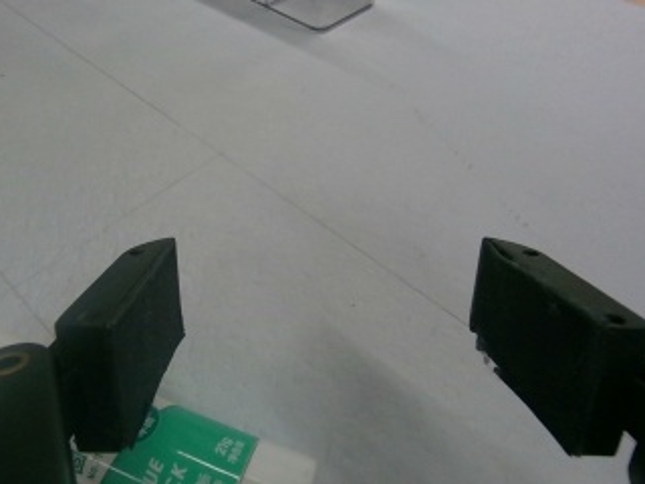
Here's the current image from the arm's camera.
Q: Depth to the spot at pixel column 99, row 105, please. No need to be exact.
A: That's 20 centimeters.
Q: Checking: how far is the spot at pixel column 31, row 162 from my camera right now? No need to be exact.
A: The camera is 17 centimeters from the spot at pixel column 31, row 162.
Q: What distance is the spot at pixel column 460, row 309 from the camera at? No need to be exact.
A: Its depth is about 15 centimeters.
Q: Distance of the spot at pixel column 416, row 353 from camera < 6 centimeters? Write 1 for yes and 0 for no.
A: 0
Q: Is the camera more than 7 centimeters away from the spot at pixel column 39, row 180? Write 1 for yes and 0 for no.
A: 1
